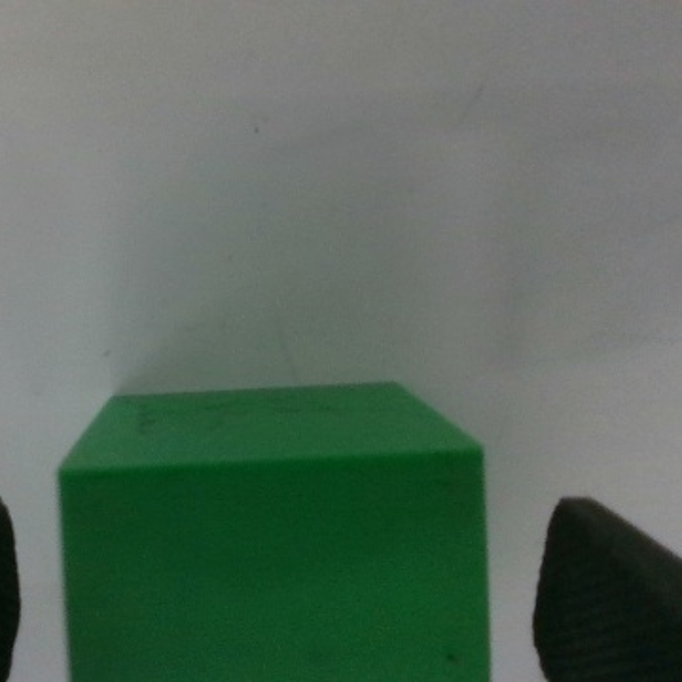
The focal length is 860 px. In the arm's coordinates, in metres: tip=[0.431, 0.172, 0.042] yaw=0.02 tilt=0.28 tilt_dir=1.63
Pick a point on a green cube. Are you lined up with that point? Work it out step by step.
Green cube: at (273, 508)
Spot straight below the gripper: (277, 567)
Offset right in the picture: about -0.002 m
Offset up in the picture: about 0.013 m
Picture right, in the arm's axes = (cos(yaw), sin(yaw)) = (cos(0.02), sin(0.02)) = (1.000, 0.020)
Picture up, in the arm's axes = (-sin(yaw), cos(yaw)) = (-0.020, 1.000)
Move = offset right * picture right + offset up * picture up = -0.002 * (1.000, 0.020) + 0.013 * (-0.020, 1.000) = (-0.002, 0.013) m
New position = tip + move = (0.431, 0.172) + (-0.002, 0.013) = (0.429, 0.185) m
Length of the move = sqrt((-0.002)^2 + 0.013^2) = 0.013 m
Lined up (within 0.02 m)? 0.013 < 0.02, so yes
